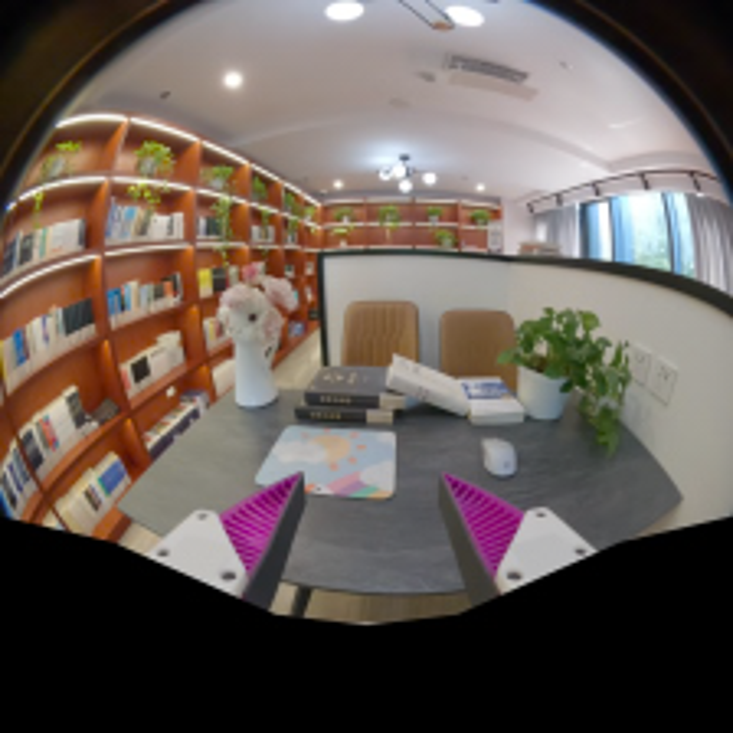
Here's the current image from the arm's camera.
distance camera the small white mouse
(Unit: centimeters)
47.3 centimetres

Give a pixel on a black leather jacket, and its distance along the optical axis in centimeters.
Not found

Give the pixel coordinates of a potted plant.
(574, 355)

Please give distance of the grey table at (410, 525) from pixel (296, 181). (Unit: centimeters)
414.5 centimetres

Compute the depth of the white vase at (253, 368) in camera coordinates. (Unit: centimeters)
71.2 centimetres

